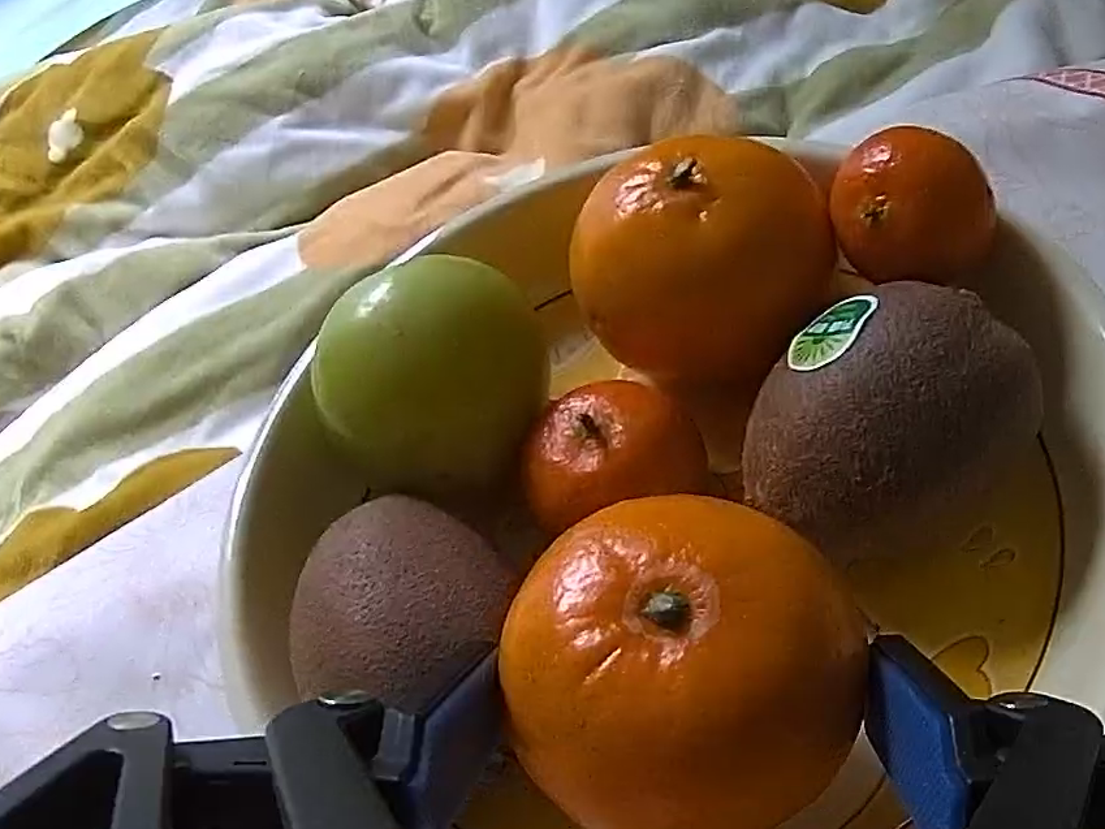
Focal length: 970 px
Relative to the bowl at (1049,591), tell me if the green apple at (427,374) is right or left in the image.
Left
With an aperture of 9 cm, is the gripper wide enough for the green apple at (427,374)?
Yes
To drag the green apple at (427,374) across to the bowl at (1049,591), does it go up or down in the image?
Down
